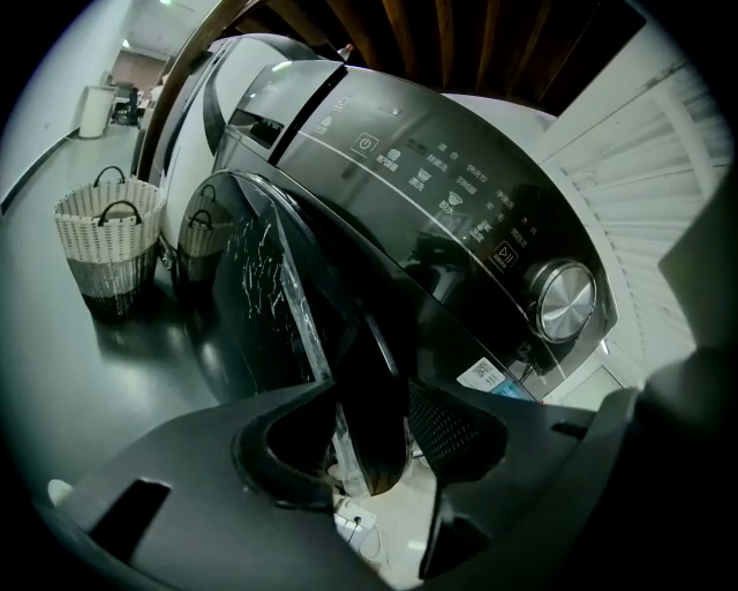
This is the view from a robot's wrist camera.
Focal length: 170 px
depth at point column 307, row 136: 124 millimetres
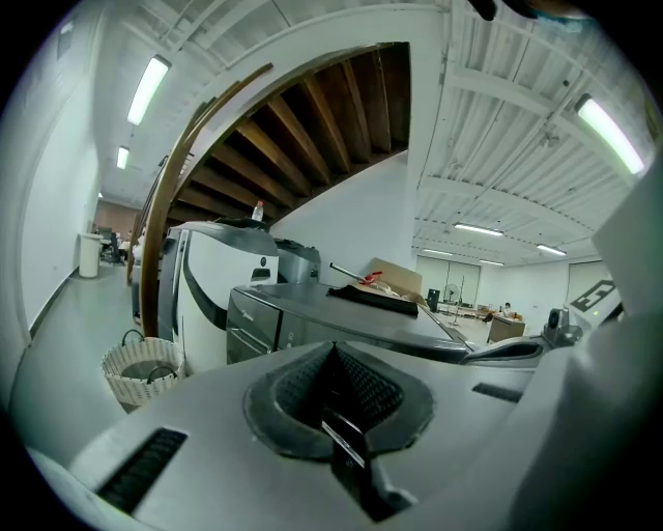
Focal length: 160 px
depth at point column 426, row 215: 3420 millimetres
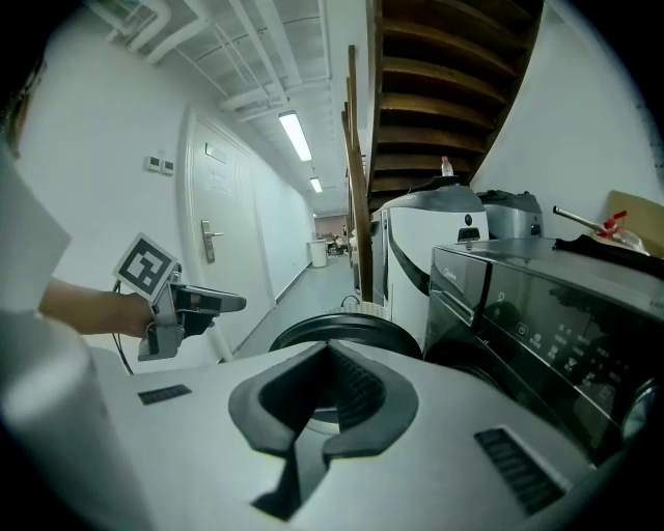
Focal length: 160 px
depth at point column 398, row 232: 747 millimetres
